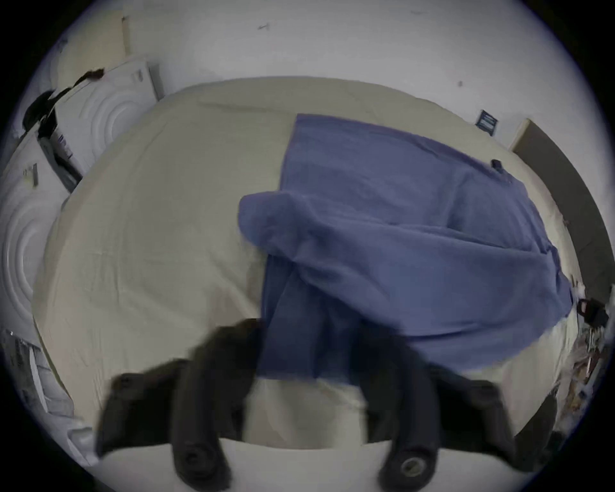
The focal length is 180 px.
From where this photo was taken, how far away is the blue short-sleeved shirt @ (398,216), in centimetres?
15.0 cm
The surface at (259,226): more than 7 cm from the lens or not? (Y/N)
Y
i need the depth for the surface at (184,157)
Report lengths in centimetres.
19.4 cm
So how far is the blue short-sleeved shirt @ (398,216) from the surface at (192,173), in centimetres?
22.8 cm
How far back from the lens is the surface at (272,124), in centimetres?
23.0 cm
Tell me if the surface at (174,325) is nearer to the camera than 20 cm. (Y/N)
Y
